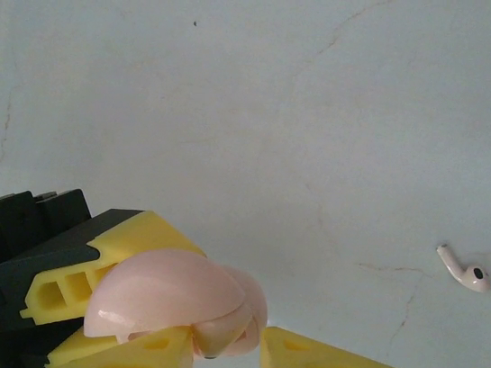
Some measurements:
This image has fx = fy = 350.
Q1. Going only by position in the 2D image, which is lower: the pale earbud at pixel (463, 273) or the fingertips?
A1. the fingertips

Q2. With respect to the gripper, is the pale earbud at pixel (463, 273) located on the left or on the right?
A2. right

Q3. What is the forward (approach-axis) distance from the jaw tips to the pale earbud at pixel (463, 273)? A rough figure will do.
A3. 10 cm

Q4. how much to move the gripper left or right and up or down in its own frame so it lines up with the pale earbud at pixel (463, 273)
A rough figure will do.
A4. right 14 cm, then down 5 cm

